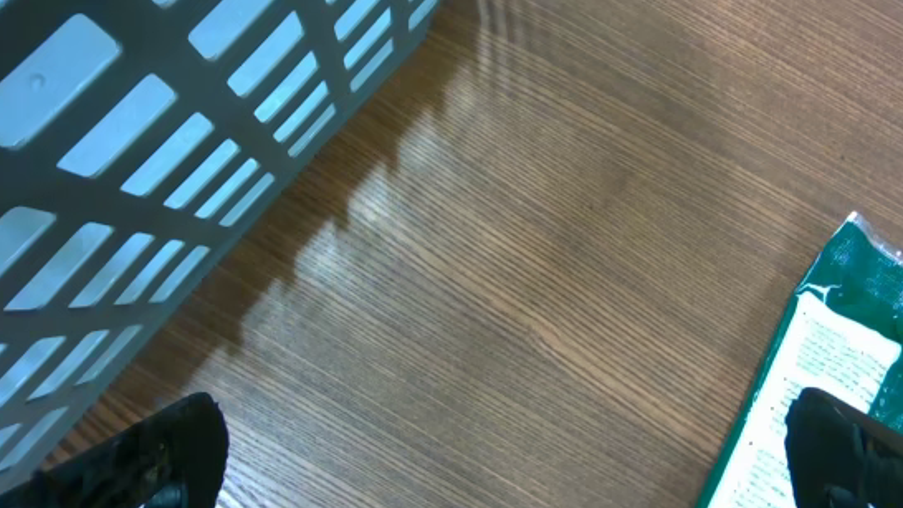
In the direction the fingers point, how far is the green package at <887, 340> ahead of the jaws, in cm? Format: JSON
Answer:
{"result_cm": 13.7}
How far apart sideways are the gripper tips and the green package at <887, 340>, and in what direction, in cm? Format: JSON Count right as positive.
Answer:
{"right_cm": 18.3}
